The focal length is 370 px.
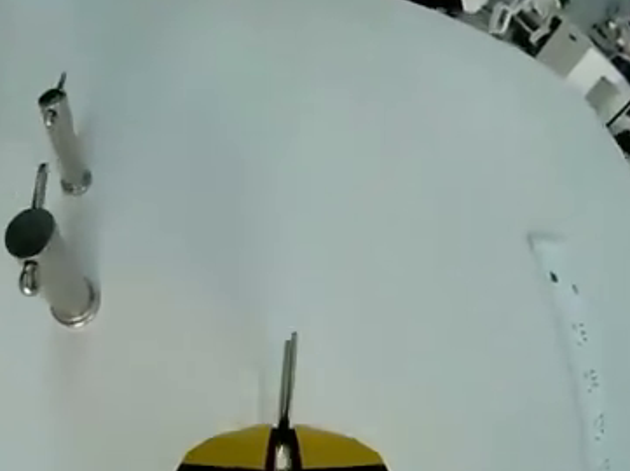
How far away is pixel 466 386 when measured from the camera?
0.642ft

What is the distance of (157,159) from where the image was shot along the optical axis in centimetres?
20.6

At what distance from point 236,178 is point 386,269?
104 millimetres

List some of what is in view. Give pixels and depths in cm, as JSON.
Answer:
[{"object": "thin silver loose cotter pin", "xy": [285, 379], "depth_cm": 16.3}]

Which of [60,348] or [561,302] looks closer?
[60,348]

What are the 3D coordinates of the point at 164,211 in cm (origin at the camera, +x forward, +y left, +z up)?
(19.0, 8.1, 1.4)

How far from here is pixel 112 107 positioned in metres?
0.22

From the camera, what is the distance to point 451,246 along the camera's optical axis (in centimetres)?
24.7

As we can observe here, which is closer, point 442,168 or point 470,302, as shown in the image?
point 470,302

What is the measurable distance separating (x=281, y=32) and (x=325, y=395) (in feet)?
1.07

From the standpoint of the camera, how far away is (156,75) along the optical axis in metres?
0.24

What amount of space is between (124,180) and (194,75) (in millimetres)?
114

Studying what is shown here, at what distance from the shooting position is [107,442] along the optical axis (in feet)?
0.40

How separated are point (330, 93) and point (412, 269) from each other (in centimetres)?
16.1

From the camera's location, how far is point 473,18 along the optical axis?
6.346 feet

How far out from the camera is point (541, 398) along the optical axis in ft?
0.69

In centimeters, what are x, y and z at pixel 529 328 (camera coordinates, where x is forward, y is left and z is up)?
(23.7, -16.2, -6.5)

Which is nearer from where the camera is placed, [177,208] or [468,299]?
[177,208]
